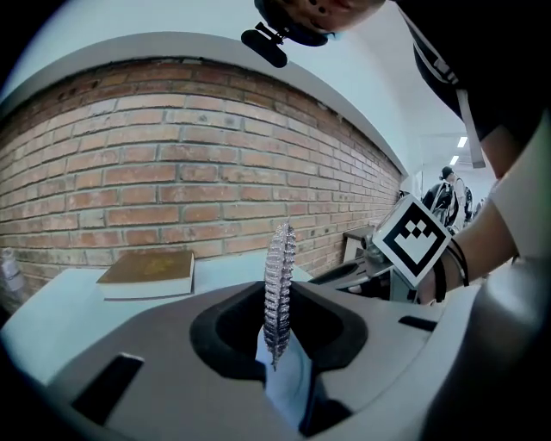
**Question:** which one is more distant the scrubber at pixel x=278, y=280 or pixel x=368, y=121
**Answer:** Farther: pixel x=368, y=121

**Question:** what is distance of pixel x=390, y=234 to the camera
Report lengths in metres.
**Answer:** Roughly 0.10 metres.

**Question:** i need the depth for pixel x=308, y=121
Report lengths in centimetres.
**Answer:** That's 51 centimetres.

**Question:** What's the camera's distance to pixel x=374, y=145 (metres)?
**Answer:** About 0.90 metres from the camera.

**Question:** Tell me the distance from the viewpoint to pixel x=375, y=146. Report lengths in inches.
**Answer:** Pixel x=375, y=146 sits about 36 inches away.

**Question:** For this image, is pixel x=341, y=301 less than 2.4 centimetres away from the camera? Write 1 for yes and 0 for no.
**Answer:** 0

